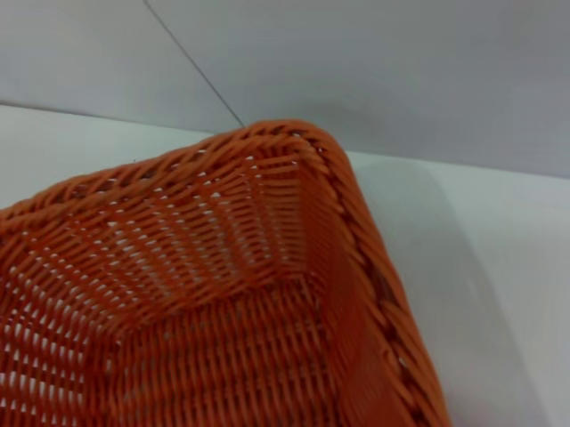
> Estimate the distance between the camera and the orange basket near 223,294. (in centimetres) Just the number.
31.8
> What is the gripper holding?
No gripper is visible, so nothing can be seen being held.
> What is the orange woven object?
A basket
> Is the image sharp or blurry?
Slightly blurry
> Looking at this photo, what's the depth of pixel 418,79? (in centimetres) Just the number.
24.2
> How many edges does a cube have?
Twelve
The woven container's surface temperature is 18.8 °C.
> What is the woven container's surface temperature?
Its surface temperature is 18.8 °C.
